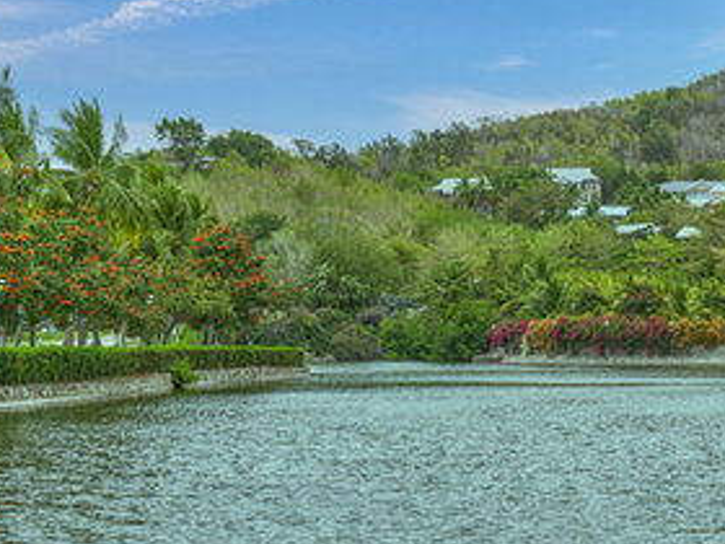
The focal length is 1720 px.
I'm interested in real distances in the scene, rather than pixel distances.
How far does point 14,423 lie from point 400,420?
657 centimetres

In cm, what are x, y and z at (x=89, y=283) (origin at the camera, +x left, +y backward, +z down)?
(660, -4317, 28)

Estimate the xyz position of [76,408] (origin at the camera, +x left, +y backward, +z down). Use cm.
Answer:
(580, -3626, 278)

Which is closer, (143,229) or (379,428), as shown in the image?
(379,428)

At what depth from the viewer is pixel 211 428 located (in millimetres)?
28555

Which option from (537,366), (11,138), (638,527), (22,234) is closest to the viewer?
(638,527)

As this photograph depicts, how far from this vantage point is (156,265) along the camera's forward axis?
1991 inches

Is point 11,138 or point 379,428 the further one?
point 11,138

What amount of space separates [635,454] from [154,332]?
33.1 metres

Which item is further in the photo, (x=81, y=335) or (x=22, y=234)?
(x=81, y=335)

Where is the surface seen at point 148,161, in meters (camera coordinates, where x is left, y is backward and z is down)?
(7.36, -61.36, -3.87)

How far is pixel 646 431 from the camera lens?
27225 mm

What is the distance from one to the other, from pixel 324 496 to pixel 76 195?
37.1 meters

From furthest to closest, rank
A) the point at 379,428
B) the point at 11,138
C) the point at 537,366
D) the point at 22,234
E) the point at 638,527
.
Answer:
the point at 537,366
the point at 11,138
the point at 22,234
the point at 379,428
the point at 638,527

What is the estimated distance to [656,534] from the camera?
13.9 metres

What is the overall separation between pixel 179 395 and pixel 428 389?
22.4 ft

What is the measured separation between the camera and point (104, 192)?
52.4 metres

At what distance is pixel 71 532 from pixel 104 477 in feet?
16.2

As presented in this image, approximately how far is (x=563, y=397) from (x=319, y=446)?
58.1 ft

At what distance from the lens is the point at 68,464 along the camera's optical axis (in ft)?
69.0

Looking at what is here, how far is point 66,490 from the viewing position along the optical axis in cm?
1779

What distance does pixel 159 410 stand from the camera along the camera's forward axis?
115ft

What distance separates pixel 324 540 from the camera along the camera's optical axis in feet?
45.1
